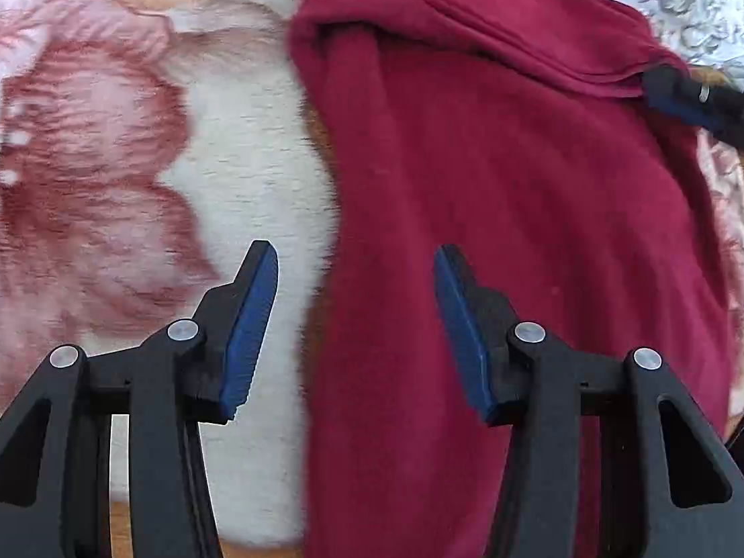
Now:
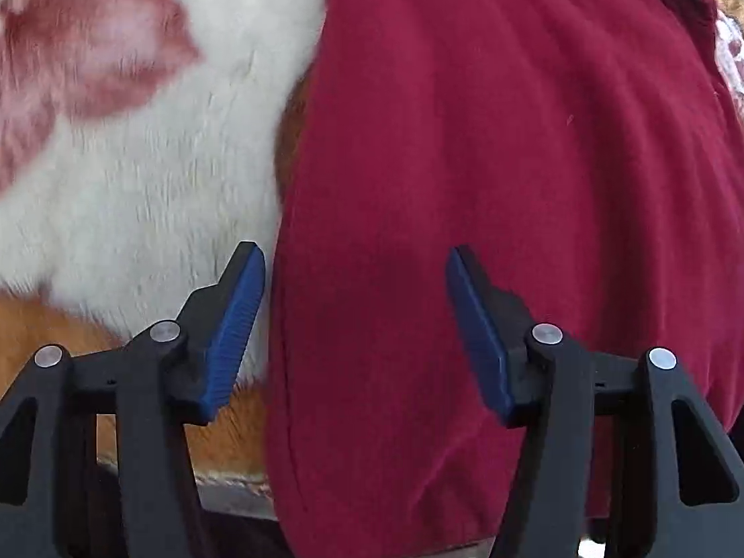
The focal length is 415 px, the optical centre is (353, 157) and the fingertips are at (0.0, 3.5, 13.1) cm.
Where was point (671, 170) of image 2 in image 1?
[643, 319]
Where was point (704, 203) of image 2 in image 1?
[673, 336]
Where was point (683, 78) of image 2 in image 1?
[659, 202]
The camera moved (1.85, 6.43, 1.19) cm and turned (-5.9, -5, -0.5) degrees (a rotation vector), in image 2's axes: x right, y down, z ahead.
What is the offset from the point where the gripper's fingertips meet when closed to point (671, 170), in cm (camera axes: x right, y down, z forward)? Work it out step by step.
Same point in image 1: (643, 319)
Lens distortion: too large to triangulate
Depth by eye ≈ 16.4 cm
Right of the camera ≈ 16.0 cm
Down from the camera ≈ 0.7 cm
Offset = (right, down, depth) - fingertips = (16.0, 0.7, 16.4) - (0.0, 3.5, 13.1) = (16.0, -2.8, 3.3) cm
Between the fingers? no
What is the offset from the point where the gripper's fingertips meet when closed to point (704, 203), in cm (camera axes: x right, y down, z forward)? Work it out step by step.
Same point in image 1: (673, 336)
Lens distortion: too large to triangulate
Depth by eye ≈ 15.9 cm
Right of the camera ≈ 18.4 cm
Down from the camera ≈ 2.4 cm
Offset = (right, down, depth) - fingertips = (18.4, 2.4, 15.9) - (0.0, 3.5, 13.1) = (18.4, -1.1, 2.8) cm
Between the fingers? no
